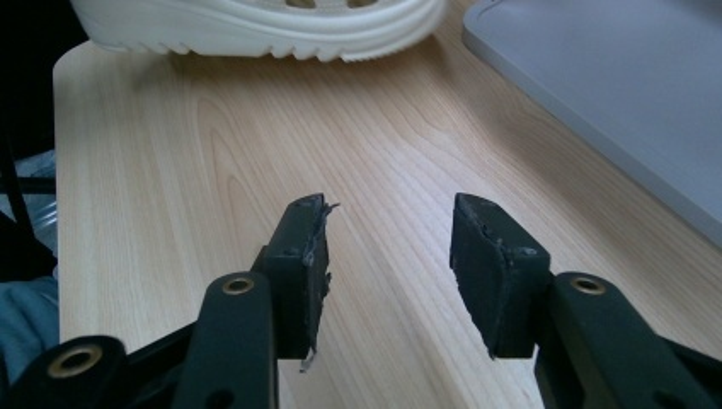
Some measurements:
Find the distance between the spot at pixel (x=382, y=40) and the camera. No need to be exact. The depth is 23 cm.
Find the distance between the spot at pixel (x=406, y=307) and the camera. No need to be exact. The depth is 18 cm.
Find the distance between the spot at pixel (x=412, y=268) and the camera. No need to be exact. The depth is 19 cm.
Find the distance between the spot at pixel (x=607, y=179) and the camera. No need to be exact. The depth is 19 cm.
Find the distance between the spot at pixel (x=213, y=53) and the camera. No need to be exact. The depth is 26 cm.
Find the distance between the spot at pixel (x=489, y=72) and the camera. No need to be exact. The depth is 24 cm.
